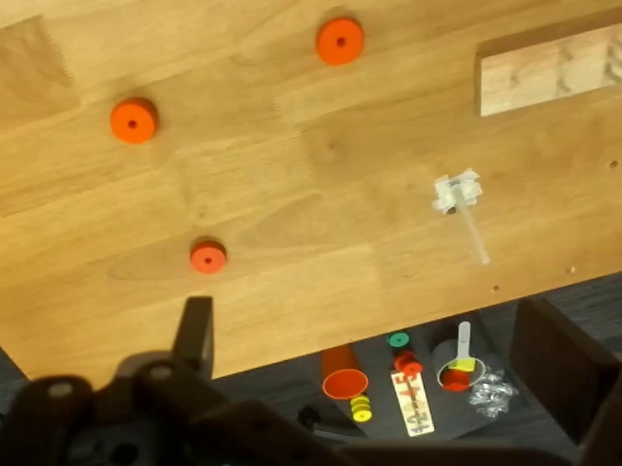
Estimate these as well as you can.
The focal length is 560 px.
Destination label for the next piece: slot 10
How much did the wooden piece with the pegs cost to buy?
Can't tell from the photo

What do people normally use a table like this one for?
Working or putting things on

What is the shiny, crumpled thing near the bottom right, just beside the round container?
Crumpled clear plastic

The point located at (413, 410) from the table located at (33, 202), distance? Answer in m.
0.905 m

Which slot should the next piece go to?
Slot 10

What is the depth value of the point located at (413, 410)? Answer in m.
1.175 m

